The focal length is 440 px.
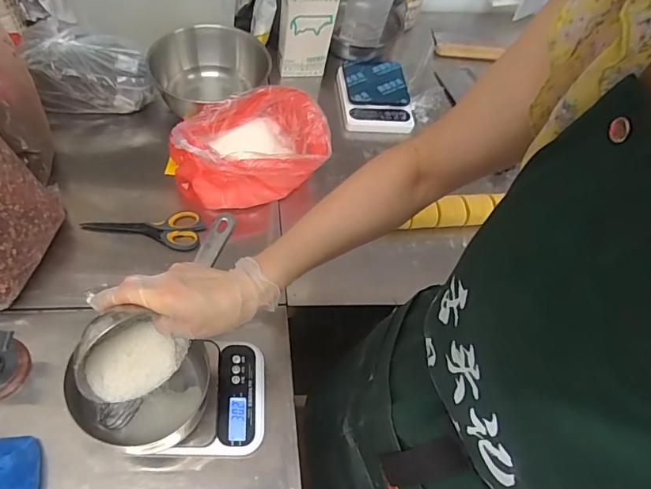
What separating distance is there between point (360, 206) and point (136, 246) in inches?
16.09

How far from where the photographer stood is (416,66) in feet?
3.77

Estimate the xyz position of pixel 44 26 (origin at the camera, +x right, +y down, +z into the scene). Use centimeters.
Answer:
(-51.6, -39.7, 77.1)

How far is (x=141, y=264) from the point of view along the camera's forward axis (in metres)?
0.66

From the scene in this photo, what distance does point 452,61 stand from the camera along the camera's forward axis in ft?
3.51

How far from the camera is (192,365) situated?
51.6 centimetres

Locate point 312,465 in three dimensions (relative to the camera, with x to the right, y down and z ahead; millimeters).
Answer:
(-24, 354, 676)

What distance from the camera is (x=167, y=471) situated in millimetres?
500

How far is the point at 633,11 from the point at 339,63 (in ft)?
2.72

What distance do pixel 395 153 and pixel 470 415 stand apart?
251mm

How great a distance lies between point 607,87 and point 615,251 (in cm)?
8.8

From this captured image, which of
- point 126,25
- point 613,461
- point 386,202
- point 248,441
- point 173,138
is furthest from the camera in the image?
point 126,25

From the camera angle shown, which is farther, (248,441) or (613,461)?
(248,441)

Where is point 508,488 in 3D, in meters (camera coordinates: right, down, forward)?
(0.116, 0.160, 0.294)

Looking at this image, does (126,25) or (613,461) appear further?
(126,25)

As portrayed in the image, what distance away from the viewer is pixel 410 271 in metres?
0.75

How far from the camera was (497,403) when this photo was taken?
294 mm

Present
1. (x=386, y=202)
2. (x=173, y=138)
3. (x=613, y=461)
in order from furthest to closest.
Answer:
(x=173, y=138)
(x=386, y=202)
(x=613, y=461)

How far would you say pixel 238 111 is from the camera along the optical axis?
0.77 metres

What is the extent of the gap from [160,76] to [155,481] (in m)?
0.73

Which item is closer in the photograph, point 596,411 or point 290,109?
point 596,411

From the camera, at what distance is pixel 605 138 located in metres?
0.26

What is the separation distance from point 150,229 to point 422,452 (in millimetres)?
514
